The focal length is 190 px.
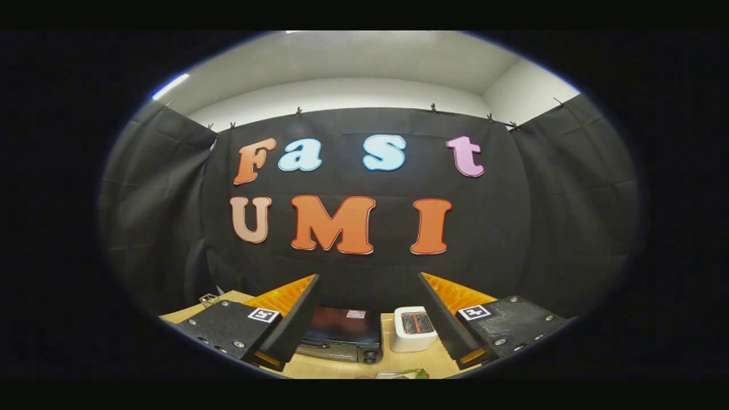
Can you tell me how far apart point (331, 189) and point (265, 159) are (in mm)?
456

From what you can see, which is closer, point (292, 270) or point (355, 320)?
point (355, 320)

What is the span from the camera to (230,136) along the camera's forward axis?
911 mm

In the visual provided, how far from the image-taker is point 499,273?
0.76 meters

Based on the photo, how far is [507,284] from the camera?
2.463ft

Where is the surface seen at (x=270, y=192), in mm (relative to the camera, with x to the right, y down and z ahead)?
(-505, -116, 854)

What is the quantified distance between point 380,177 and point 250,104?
1835 millimetres

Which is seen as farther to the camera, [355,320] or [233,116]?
[233,116]

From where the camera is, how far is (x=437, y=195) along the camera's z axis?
0.81 meters

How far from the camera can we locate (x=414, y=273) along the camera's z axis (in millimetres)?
788

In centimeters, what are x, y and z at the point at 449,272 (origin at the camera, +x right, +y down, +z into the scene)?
(37.5, 32.3, 77.9)

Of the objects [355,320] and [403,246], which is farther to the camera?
[403,246]

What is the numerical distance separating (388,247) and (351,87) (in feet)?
5.61

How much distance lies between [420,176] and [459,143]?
32.7 cm

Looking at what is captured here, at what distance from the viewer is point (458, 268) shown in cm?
77.8

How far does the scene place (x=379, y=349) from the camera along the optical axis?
38.3 centimetres

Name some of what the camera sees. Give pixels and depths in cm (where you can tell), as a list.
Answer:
- closed toaster oven (342, 336): 42.0 cm
- wooden table (336, 367)

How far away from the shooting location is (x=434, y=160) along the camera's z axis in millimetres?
823
